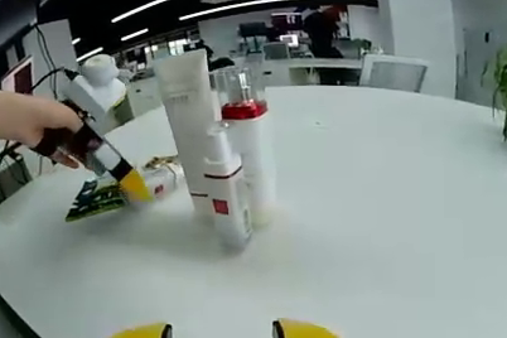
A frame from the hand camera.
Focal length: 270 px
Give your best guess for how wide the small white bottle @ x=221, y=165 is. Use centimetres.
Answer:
3.2 cm
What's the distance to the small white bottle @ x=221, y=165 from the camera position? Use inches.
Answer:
8.5 in
